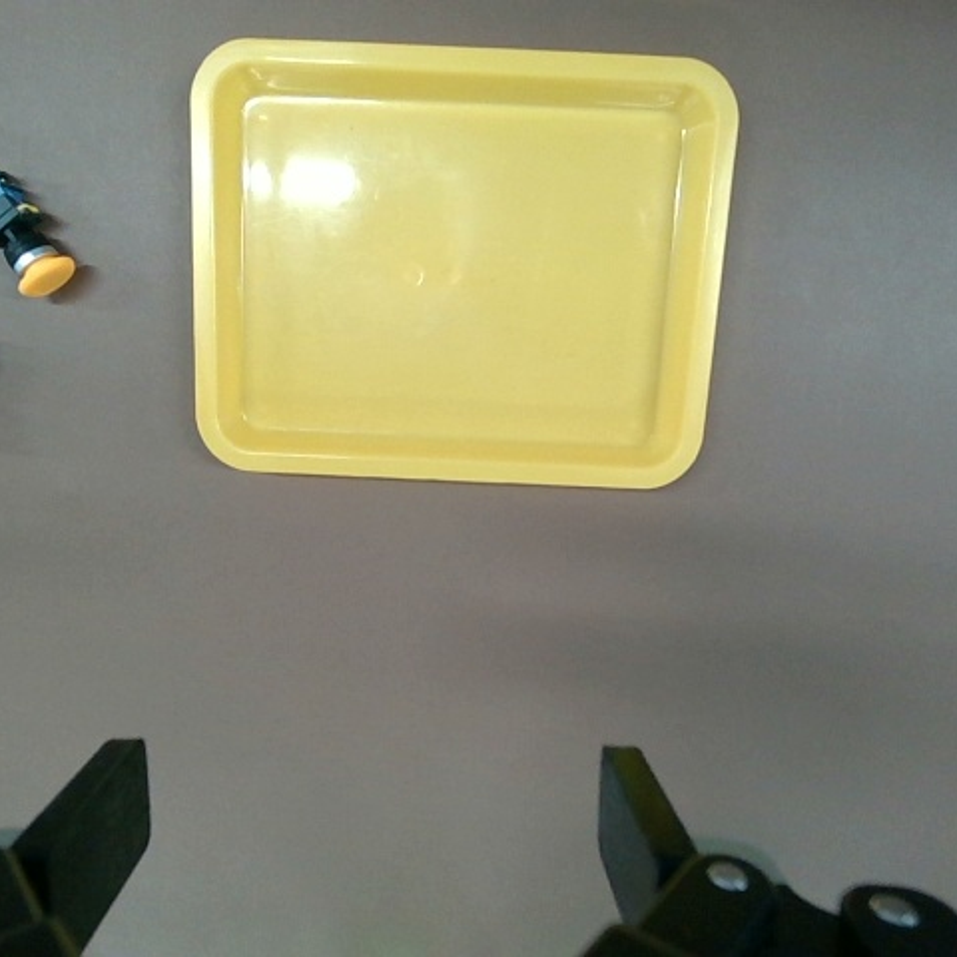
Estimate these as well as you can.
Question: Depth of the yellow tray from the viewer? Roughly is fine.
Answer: About 51 cm.

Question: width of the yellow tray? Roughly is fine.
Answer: It measures about 33 cm.

